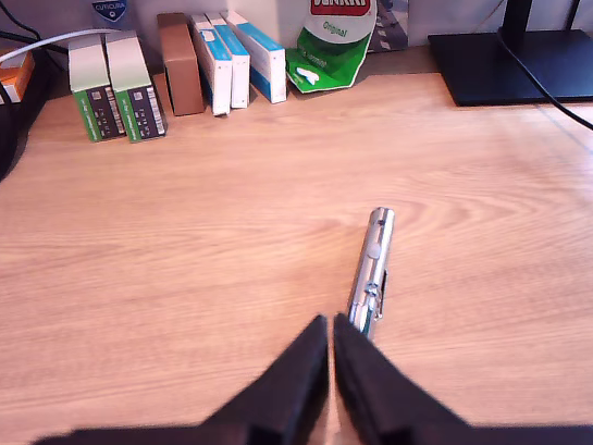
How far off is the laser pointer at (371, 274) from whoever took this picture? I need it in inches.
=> Depth: 11.2 in.
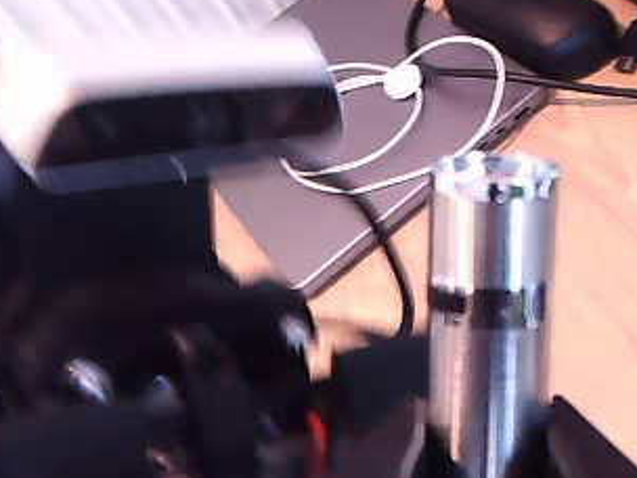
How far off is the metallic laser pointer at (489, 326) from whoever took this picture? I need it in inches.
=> Depth: 4.5 in.
